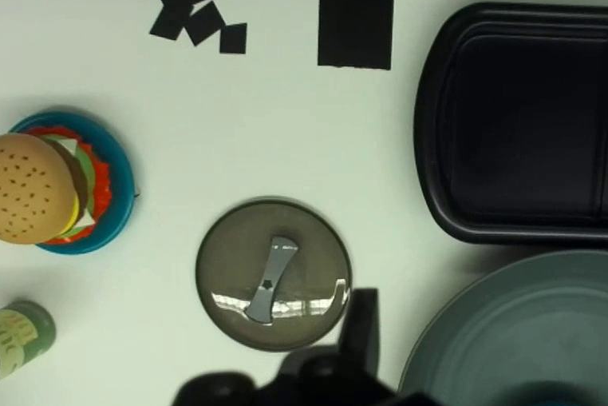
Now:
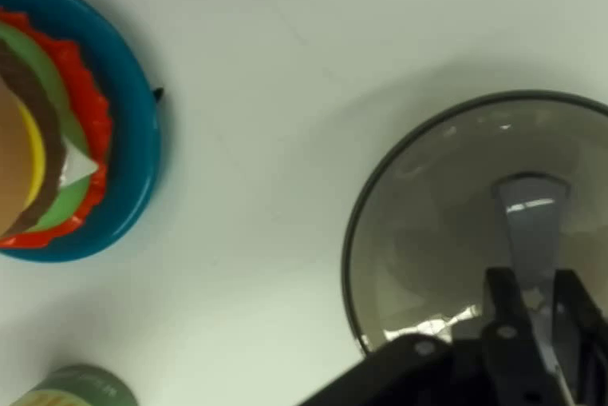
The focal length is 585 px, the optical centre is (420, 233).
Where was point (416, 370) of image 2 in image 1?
on the gripper
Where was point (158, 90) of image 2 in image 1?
[137, 194]
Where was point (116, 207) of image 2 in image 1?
[93, 239]
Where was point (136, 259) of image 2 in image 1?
[90, 262]
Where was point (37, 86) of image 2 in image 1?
[84, 185]
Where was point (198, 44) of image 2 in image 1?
[165, 181]
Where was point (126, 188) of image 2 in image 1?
[102, 232]
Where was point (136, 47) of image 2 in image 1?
[134, 170]
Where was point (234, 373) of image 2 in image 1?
[116, 336]
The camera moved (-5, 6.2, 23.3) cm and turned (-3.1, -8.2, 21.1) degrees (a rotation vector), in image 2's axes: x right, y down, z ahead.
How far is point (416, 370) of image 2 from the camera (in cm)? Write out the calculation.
In image 1: it moves with the camera, so can't triangulate
Estimated depth ~ 11.2 cm
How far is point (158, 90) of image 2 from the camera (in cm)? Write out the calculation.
In image 1: (137, 194)
Lens distortion: small
Without the rotation = (137, 194) rotated by (3.1, 8.2, -21.1) degrees = (232, 250)
Shift in y = 250 - 90 = 160 px
Pixels from centre = 250 - 233 = 17 px
Depth = (focal length * move down - pixels from centre * move ahead) / shift = (585 * 6.2 - 17 * 23.3) / 160 = (3627 - 396.1) / 160 = 3230.9 / 160 = 20.2 cm
